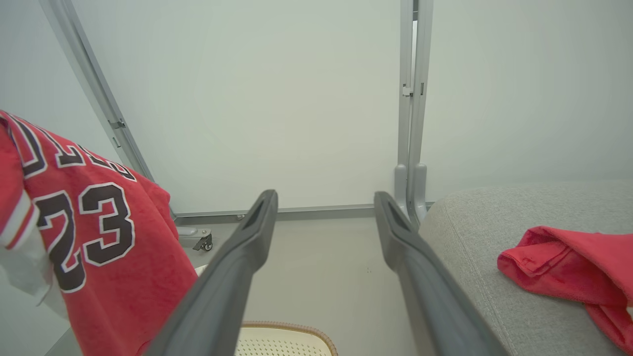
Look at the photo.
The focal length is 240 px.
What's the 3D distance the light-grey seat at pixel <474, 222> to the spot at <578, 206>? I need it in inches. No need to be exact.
around 6 in
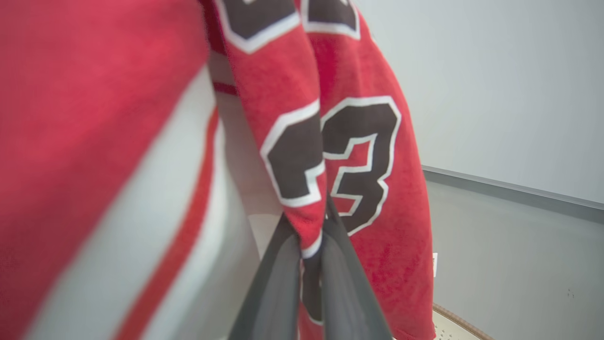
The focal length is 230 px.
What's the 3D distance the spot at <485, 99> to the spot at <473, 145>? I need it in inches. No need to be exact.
around 5 in
